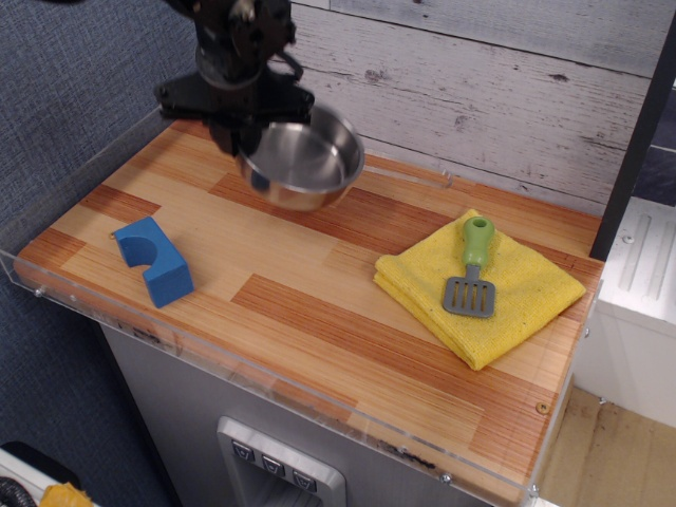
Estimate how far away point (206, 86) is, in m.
0.414
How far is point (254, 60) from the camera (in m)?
0.346
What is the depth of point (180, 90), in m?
0.412
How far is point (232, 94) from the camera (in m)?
0.392
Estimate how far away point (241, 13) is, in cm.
30.7
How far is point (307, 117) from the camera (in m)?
0.437
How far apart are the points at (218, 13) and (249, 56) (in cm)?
4.7
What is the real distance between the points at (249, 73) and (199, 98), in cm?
5.7
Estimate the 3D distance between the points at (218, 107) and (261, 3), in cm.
11.0
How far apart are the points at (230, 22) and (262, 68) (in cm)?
6.4
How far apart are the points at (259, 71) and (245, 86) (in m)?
0.012
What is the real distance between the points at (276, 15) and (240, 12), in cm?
4.5
